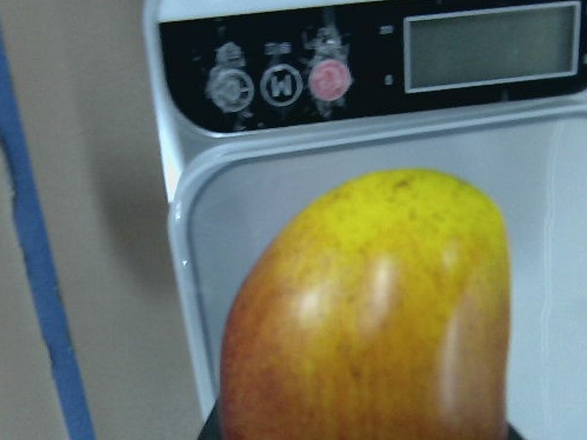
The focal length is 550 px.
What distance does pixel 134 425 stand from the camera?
0.206 metres

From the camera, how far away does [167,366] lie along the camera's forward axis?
0.202 meters

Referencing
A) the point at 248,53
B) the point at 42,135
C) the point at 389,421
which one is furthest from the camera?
the point at 42,135

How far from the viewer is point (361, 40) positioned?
0.158 m

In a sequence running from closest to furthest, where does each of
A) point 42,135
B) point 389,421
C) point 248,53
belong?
point 389,421 → point 248,53 → point 42,135

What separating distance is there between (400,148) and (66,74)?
0.107 m

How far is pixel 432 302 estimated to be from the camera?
0.390ft

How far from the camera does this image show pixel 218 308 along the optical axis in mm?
163

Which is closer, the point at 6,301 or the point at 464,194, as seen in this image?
the point at 464,194

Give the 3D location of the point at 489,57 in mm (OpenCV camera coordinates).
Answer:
(58, -48, 164)

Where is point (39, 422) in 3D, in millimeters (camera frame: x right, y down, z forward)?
(-95, 76, 202)

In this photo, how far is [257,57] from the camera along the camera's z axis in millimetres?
156

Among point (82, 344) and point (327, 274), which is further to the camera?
point (82, 344)

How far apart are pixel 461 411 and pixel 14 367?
0.158 m

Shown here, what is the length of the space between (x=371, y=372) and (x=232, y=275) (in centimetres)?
5.9

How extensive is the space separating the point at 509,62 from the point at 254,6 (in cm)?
7.7

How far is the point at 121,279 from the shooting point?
19.3 centimetres

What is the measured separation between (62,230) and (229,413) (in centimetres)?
9.6

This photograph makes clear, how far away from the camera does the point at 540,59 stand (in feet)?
0.544

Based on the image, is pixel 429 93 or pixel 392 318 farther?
pixel 429 93

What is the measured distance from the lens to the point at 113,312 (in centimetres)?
19.5

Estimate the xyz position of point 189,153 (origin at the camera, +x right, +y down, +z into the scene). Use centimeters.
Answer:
(-3.0, -1.9, 16.1)
